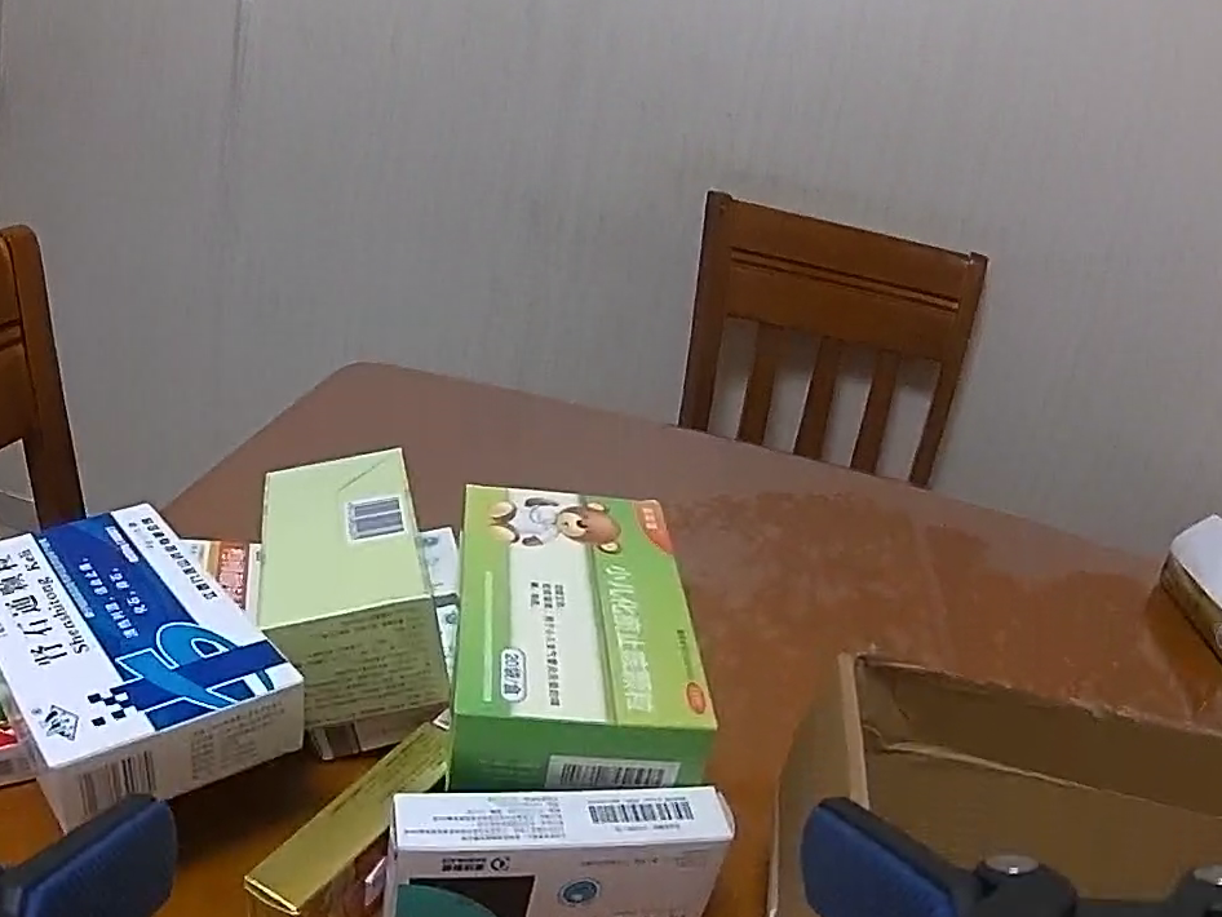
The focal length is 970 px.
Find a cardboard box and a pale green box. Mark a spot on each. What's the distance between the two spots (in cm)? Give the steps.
Cardboard box: pixel (583, 683), depth ≈ 32.9 cm
Pale green box: pixel (346, 607), depth ≈ 36.4 cm
Gap in the image plane ≈ 9.0 cm
Depth gap = 36.4 − 32.9 = 3.5 cm
Straight-line distance = √(gap in the image plane² + depth gap²) = √(9.0² + 3.5²) = 9.7 cm
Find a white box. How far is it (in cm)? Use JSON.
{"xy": [138, 677], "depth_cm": 31.7}
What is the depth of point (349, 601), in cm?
36.8
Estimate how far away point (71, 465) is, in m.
0.712
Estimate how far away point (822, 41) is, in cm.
105.7
